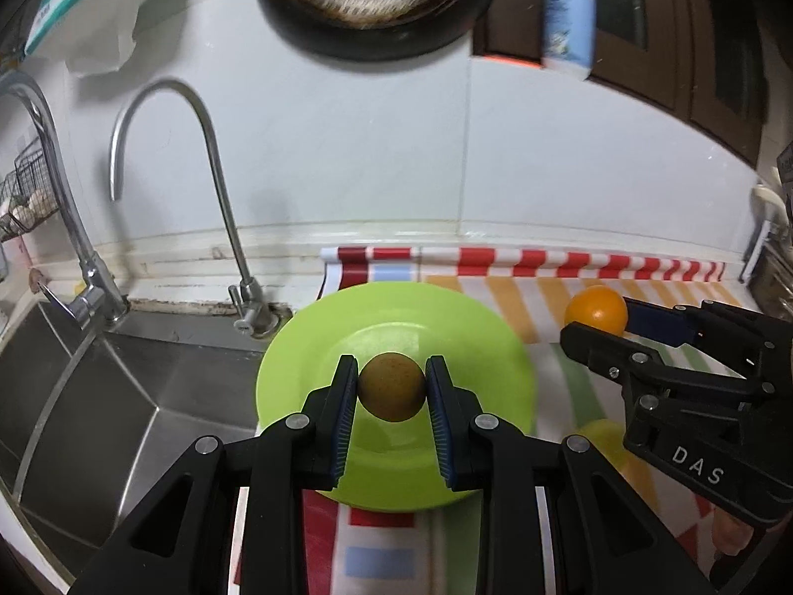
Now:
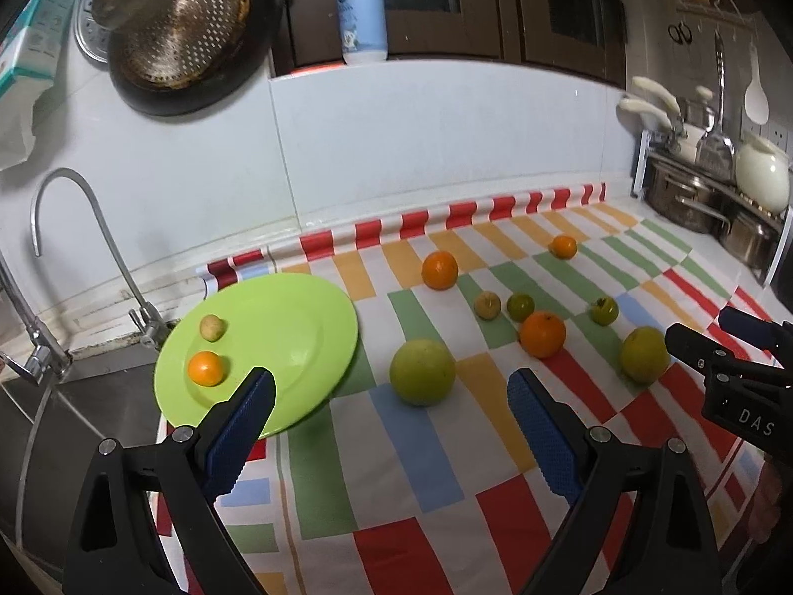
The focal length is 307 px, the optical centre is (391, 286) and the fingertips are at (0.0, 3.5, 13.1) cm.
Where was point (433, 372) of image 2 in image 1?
[620, 456]
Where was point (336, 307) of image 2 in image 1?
[501, 345]
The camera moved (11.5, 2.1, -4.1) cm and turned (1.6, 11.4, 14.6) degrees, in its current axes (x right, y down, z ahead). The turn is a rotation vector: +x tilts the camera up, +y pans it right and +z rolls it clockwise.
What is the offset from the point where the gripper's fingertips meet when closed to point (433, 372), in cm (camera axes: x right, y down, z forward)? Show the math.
Match in image 1: (620, 456)
Lens distortion: too large to triangulate
Estimated depth: about 20.5 cm
Right of the camera: about 2.9 cm
Down from the camera: about 5.9 cm
Offset = (right, down, depth) - fingertips = (2.9, 5.9, 20.5) - (0.0, 3.5, 13.1) = (2.9, 2.4, 7.4) cm
If I closed now, would that point be between the fingertips? no
